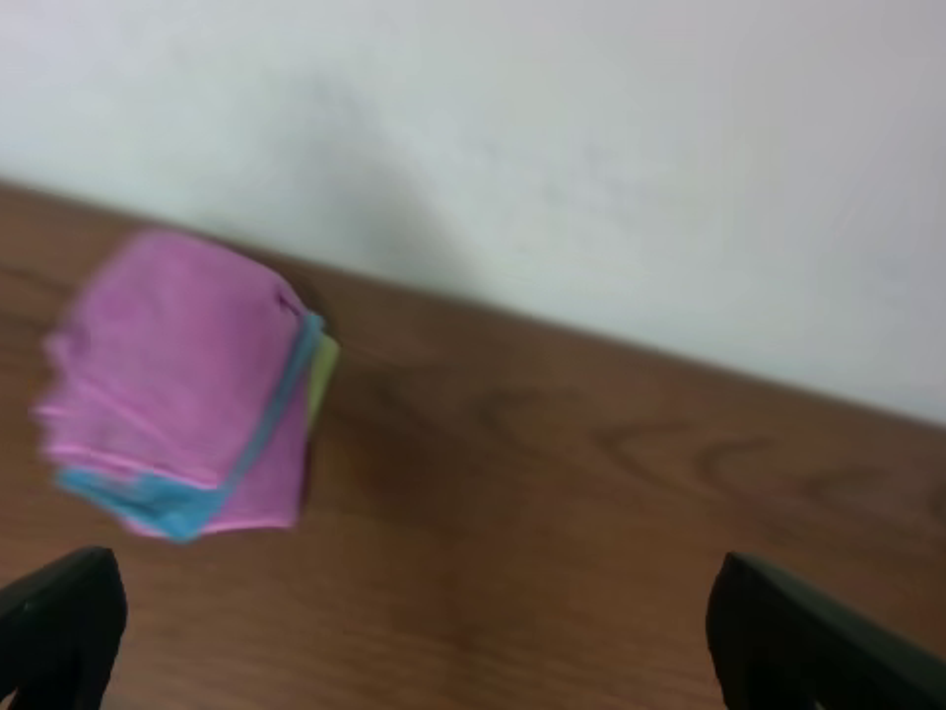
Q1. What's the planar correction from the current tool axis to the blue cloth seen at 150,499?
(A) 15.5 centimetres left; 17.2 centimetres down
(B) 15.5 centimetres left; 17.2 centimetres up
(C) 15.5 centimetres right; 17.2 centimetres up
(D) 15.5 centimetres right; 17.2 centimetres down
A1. A

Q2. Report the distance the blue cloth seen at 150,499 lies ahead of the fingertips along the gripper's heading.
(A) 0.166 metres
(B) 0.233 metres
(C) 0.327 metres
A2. B

